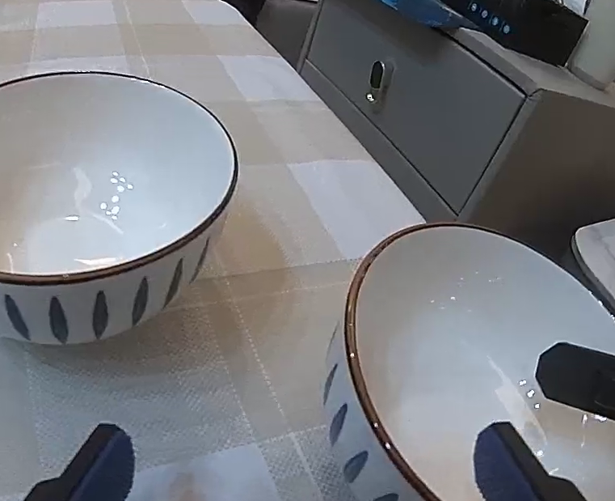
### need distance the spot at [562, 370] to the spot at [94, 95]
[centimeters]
About 20.2 cm

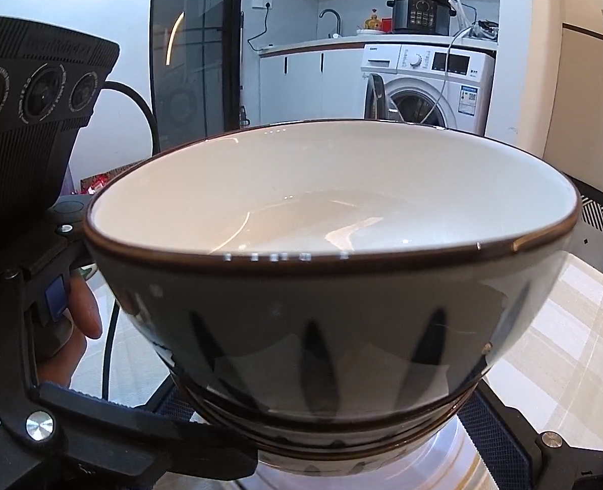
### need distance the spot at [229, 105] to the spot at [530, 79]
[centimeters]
About 203.1 cm

